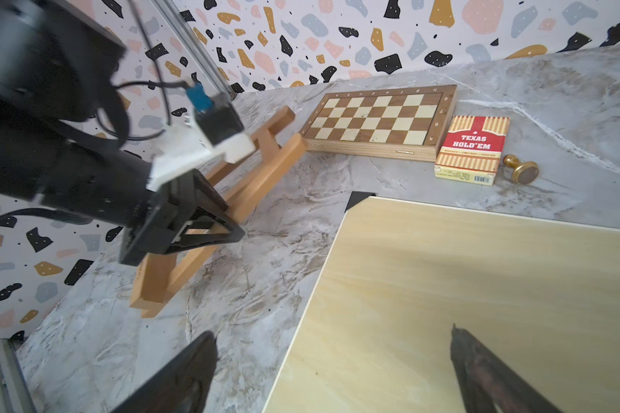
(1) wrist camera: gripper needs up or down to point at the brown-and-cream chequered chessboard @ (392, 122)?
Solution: up
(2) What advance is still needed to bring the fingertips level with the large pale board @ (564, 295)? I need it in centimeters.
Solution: 8.7 centimetres
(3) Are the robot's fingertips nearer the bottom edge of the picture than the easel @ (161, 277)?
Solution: yes
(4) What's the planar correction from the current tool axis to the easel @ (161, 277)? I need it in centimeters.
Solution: left 20.1 centimetres, down 10.2 centimetres
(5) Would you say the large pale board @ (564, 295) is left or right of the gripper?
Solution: right
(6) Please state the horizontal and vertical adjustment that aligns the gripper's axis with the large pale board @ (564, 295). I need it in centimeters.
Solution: right 19.2 centimetres, down 6.2 centimetres
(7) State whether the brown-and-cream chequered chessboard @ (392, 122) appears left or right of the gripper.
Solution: right
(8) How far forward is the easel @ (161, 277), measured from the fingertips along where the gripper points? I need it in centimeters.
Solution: 14.8 centimetres
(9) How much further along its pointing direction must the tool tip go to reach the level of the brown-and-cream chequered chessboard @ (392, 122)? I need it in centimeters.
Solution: 30.7 centimetres
